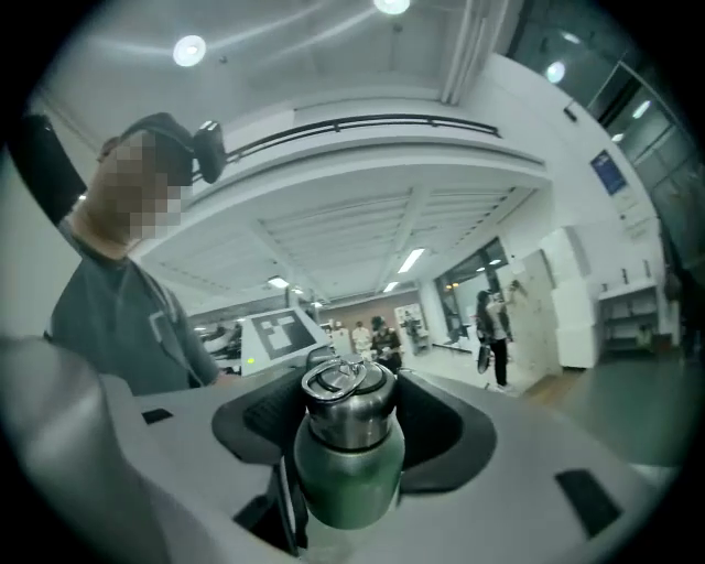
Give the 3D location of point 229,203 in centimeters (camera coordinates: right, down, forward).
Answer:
(-111.1, -77.0, 122.9)

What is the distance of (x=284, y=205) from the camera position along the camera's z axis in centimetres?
147.0

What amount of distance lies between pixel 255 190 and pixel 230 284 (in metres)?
2.939

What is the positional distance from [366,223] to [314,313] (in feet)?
4.815

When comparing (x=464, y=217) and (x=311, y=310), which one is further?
(x=464, y=217)

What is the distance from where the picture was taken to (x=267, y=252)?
87.06 inches

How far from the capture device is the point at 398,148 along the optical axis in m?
1.184

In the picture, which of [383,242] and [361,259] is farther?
[361,259]

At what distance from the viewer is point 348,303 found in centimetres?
585.9

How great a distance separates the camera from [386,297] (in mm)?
5743

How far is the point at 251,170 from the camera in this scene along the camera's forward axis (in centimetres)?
114.2

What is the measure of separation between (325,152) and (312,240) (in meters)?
1.395

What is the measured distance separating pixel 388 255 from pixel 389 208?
153.8cm

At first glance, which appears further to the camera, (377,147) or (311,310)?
(311,310)

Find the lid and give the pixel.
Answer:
(345, 392)

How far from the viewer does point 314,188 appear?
1.315 m

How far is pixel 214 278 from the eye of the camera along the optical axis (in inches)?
109.15

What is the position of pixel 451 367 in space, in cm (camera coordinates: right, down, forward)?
(238.5, 191.4, 344.5)
